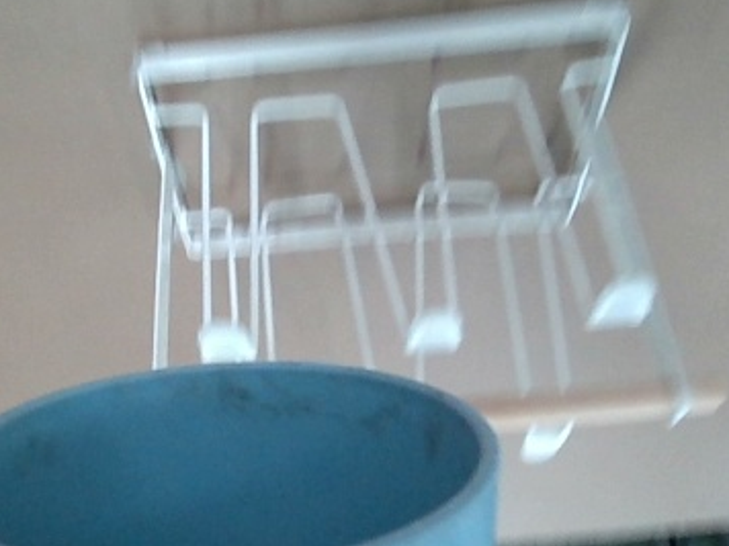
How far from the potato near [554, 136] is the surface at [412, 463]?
I don't see any potato in this image.
Give the depth of the cup holder near [381, 230] relative to the camera.
Somewhere near 0.492 metres.
